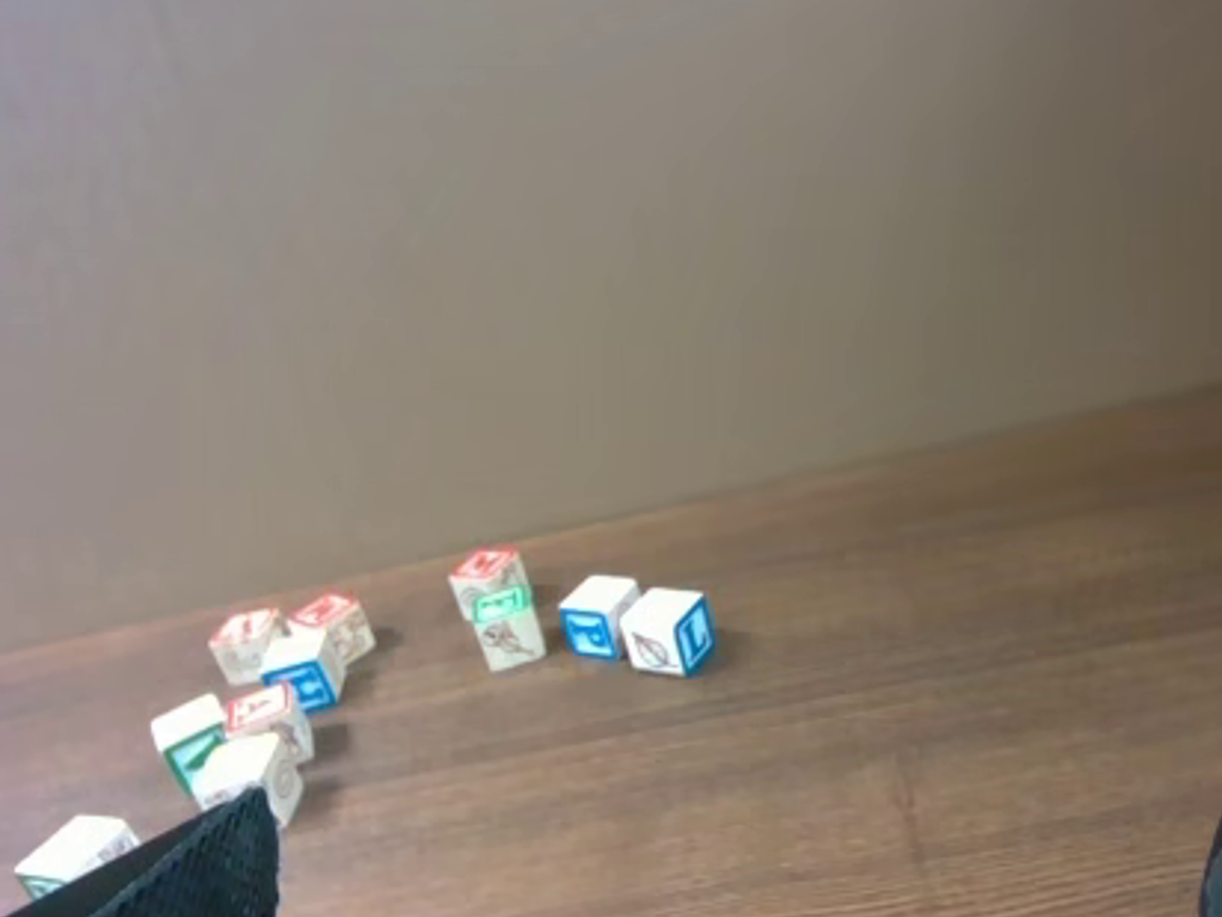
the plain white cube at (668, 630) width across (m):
0.042
